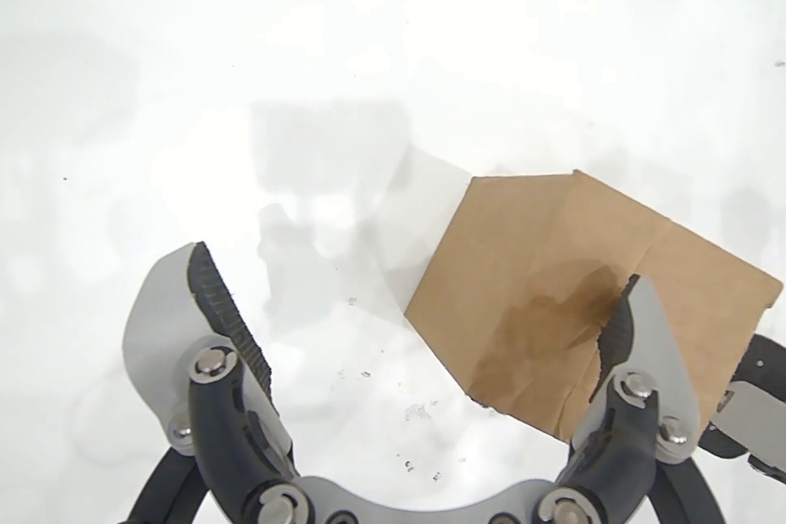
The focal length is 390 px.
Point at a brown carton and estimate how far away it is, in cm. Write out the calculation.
Pixel: (533, 261)
Edge pixels: (526, 422), (642, 204)
Size in pixels = sqrt((642 - 526)^2 + (422 - 204)^2) = 247 px
Real size ≈ 7.6 cm
Depth = focal length * real size / size in pixels = 390 * 7.6 / 247 = 12.0 cm
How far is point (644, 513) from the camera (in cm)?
29.3
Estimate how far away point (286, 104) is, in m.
0.158
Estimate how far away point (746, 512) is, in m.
0.345
